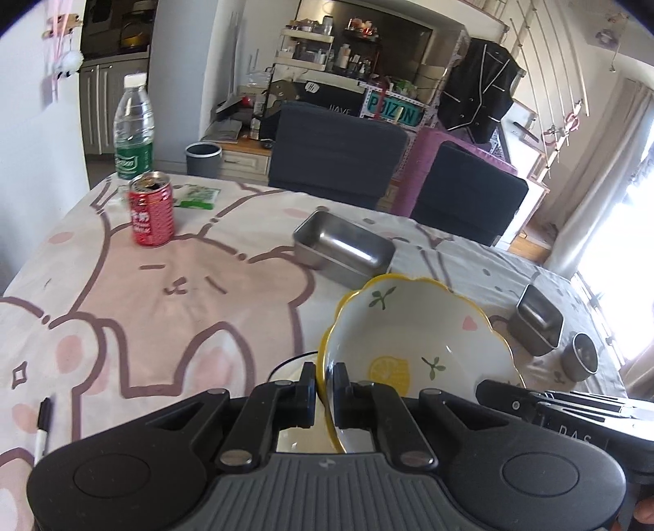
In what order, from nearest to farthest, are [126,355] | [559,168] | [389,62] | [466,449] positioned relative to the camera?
[466,449], [126,355], [389,62], [559,168]

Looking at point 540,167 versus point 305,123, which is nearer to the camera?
point 305,123

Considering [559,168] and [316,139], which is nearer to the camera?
[316,139]

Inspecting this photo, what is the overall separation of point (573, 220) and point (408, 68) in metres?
1.954

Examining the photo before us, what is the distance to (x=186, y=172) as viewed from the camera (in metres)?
1.745

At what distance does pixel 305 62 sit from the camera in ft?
4.839

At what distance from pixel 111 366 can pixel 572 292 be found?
97.2 centimetres

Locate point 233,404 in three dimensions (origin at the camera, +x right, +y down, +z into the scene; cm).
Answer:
(-2.9, 3.4, 9.0)

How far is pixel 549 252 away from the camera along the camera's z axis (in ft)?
7.496

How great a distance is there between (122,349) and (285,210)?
0.346m

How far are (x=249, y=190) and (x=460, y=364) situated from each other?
0.471m

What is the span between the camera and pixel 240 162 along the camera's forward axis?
1.873 m

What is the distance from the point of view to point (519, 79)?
1.265 m

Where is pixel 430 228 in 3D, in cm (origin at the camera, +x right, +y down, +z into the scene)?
(21.5, -14.3, 59.0)

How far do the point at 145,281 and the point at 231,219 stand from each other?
17.7 cm

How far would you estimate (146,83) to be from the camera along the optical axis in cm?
138.8

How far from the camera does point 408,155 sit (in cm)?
173.0

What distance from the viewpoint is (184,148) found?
1.780m

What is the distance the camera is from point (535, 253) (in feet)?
7.569

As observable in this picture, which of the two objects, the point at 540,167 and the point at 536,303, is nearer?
the point at 536,303

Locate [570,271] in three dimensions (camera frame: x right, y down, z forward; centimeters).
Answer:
(231.8, -25.3, 220.5)

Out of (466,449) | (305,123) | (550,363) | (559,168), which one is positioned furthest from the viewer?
(559,168)

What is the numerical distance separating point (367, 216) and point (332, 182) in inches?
15.82
